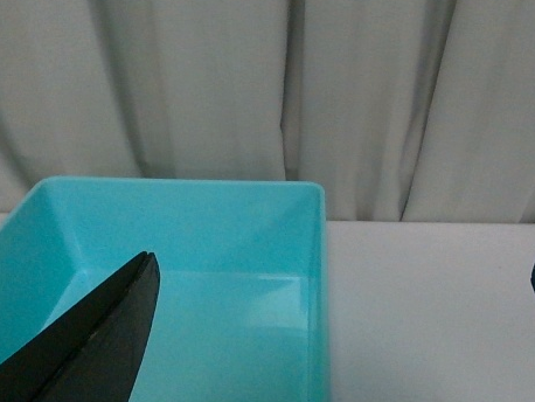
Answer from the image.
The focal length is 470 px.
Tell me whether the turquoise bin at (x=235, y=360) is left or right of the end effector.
left
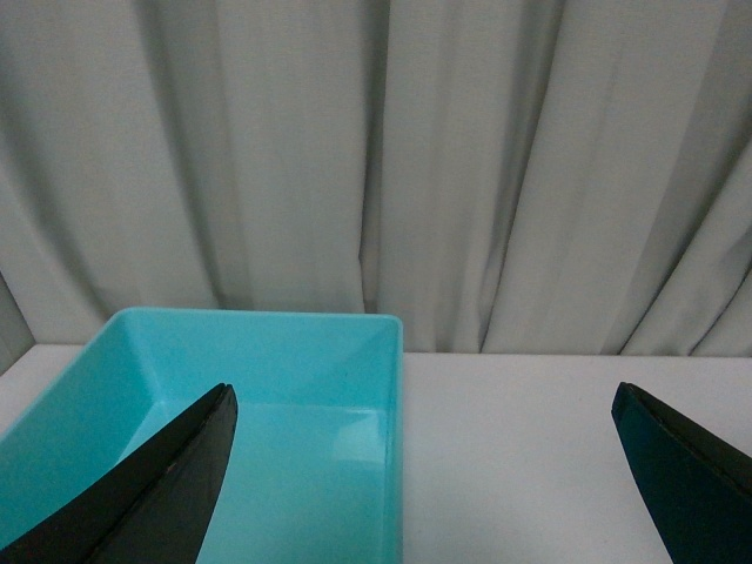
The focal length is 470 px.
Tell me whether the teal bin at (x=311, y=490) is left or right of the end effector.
left
